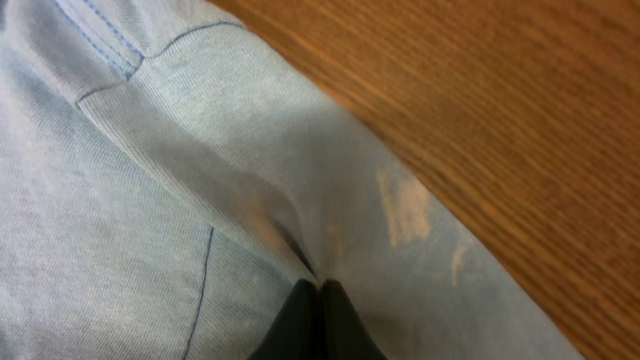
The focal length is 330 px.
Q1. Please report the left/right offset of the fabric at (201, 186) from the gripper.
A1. Left by 3.6 centimetres

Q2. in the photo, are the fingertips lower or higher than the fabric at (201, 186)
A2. Lower

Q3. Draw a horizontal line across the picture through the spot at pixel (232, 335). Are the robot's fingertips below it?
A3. No

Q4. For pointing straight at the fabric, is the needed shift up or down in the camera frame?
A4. Up

